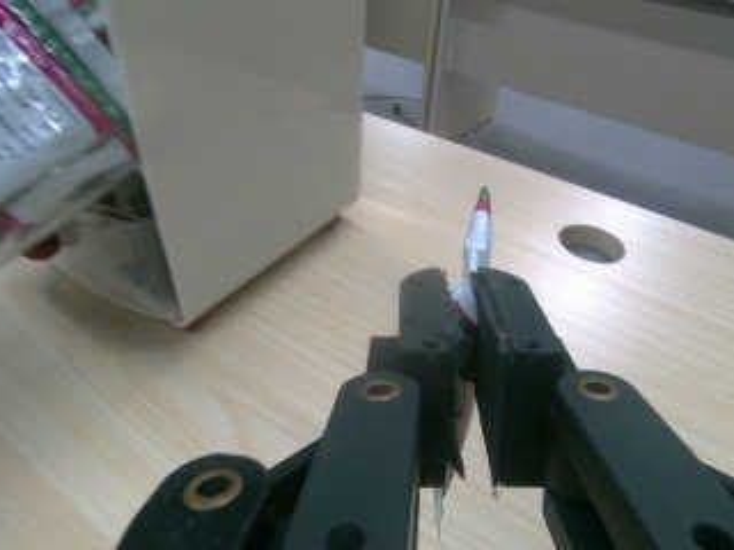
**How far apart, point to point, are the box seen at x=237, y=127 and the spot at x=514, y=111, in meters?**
about 2.170 meters

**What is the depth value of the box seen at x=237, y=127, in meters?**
about 0.230 meters

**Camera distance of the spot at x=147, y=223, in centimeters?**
about 22.4 centimeters

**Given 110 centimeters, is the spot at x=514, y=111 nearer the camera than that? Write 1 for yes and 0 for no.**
0

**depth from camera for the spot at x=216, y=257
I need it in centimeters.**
about 25.5 centimeters

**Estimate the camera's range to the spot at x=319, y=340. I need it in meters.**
about 0.276 meters

